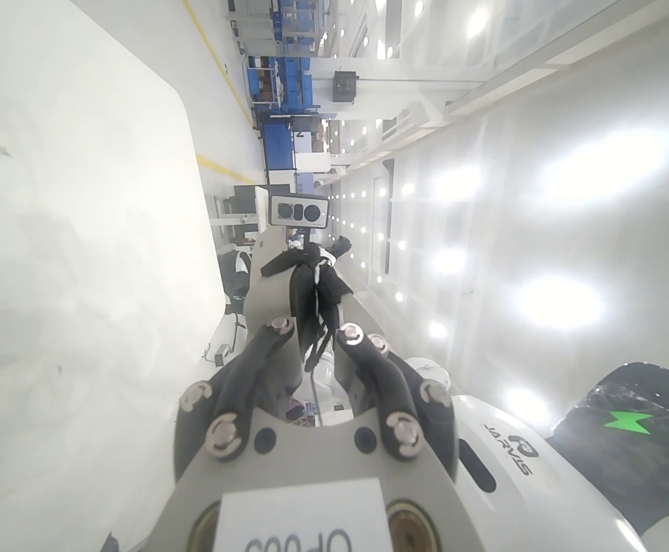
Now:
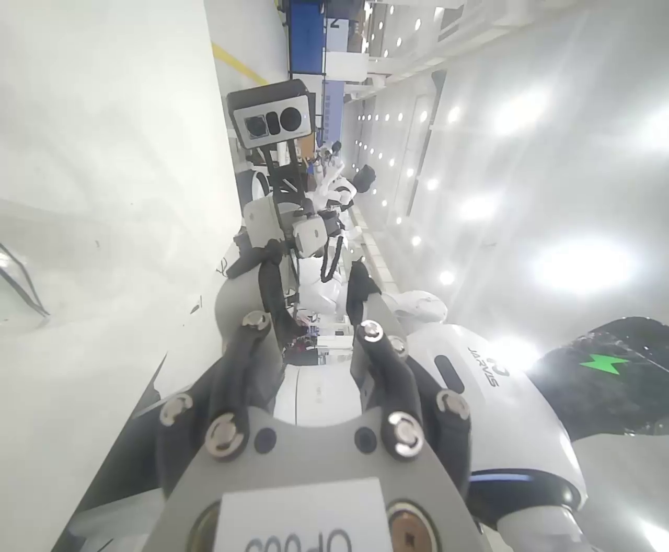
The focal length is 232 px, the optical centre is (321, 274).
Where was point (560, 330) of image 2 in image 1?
[563, 371]
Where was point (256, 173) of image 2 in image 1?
[239, 253]
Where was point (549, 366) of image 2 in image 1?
[573, 431]
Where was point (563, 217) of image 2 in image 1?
[524, 261]
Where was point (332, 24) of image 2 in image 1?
[298, 135]
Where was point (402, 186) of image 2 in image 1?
[376, 249]
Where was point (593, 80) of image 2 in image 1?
[508, 157]
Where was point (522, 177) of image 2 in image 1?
[478, 232]
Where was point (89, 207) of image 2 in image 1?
[60, 332]
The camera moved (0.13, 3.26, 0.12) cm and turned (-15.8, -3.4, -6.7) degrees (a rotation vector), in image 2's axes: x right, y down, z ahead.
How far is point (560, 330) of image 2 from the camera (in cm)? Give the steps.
Same point in image 1: (563, 371)
Lens distortion: small
Corrected for the turn = (563, 371) rotated by (15.8, 3.4, 6.7) degrees = (560, 332)
Parallax in y = 332 - 330 = 2 px, too small to triangulate
Estimated depth ≈ 359.3 cm
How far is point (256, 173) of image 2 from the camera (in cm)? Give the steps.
Same point in image 1: (239, 253)
Lens distortion: small
Corrected for the turn = (239, 253) rotated by (15.8, 3.4, 6.7) degrees = (256, 177)
Parallax in y = 177 - 173 = 4 px, too small to triangulate
Estimated depth ≈ 235.2 cm
